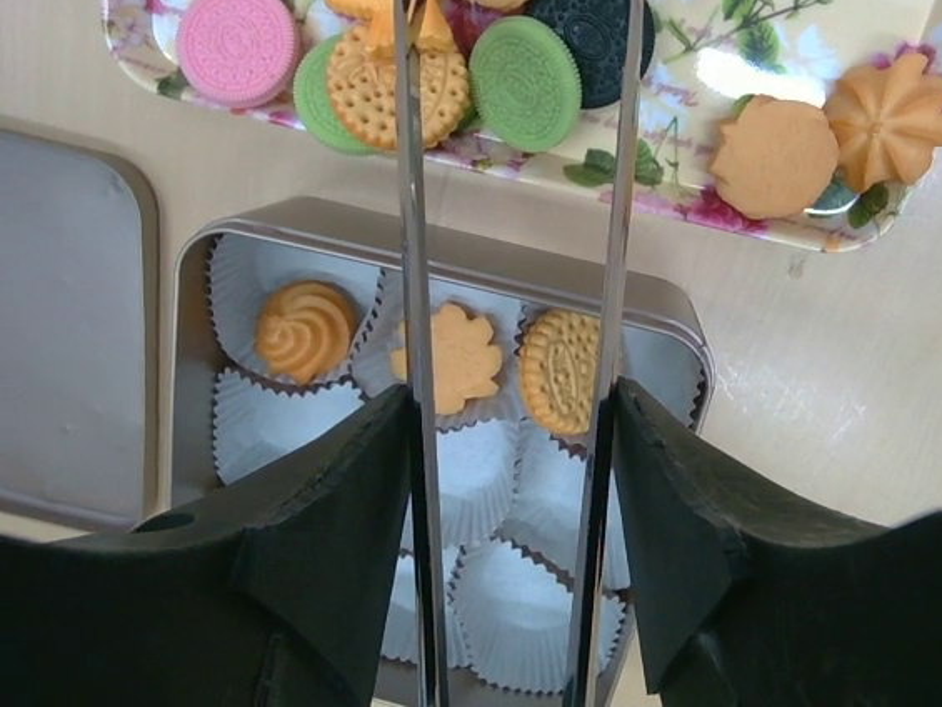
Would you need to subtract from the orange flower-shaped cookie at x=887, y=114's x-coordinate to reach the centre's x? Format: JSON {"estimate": "yes"}
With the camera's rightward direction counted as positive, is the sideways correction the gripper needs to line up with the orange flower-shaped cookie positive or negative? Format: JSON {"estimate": "positive"}
